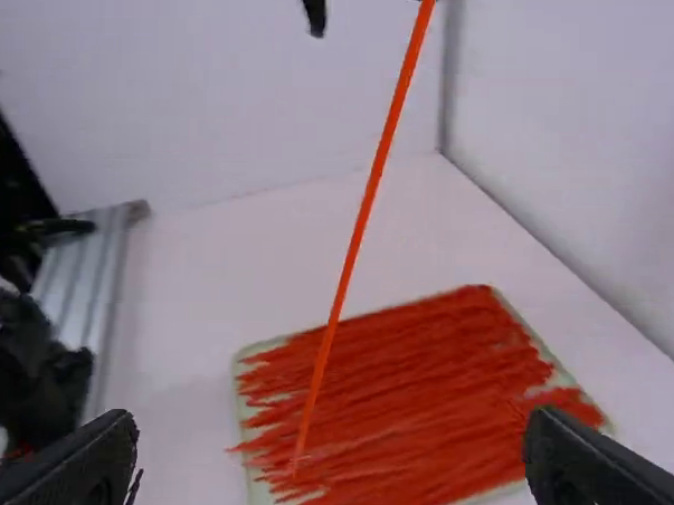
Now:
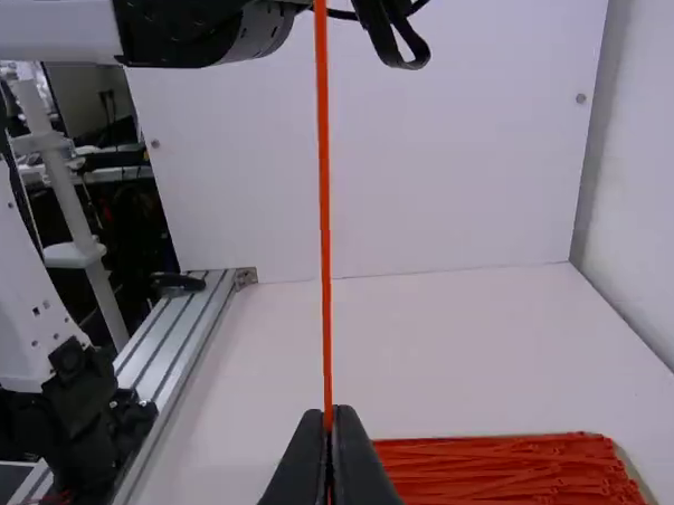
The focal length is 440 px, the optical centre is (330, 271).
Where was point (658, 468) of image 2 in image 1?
[523, 298]
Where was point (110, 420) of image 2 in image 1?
[50, 371]
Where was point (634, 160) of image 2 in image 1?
[483, 52]
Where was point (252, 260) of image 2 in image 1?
[138, 192]
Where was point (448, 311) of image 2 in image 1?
[345, 209]
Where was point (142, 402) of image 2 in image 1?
[73, 349]
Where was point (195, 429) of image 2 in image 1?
[137, 362]
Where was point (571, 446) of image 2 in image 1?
[463, 297]
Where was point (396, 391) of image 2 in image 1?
[317, 286]
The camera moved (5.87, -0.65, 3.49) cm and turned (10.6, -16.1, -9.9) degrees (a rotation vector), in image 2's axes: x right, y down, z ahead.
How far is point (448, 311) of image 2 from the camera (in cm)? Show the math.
Same point in image 1: (345, 209)
Lens distortion: small
Corrected for the turn = (345, 209) rotated by (-10.6, 16.1, 9.9) degrees = (476, 305)
Shift in x = 476 − 448 = 28 px
Pixels from centre = 476 − 330 = 146 px
Depth = (focal length × move right − pixels from centre × move ahead) / shift = (440 × 5.87 − 146 × 3.49) / 28 = (2582.8 − 509.54) / 28 = 2073.26 / 28 = 74.0 cm
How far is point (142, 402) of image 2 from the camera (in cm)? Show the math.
Same point in image 1: (73, 349)
Lens distortion: small
Corrected for the turn = (73, 349) rotated by (-10.6, 16.1, 9.9) degrees = (197, 390)
Shift in x = 197 − 142 = 55 px
Pixels from centre = 197 − 330 = -133 px
Depth = (focal length × move right − pixels from centre × move ahead) / shift = (440 × 5.87 − (-133) × 3.49) / 55 = (2582.8 − (-464.17)) / 55 = 3046.97 / 55 = 55.4 cm
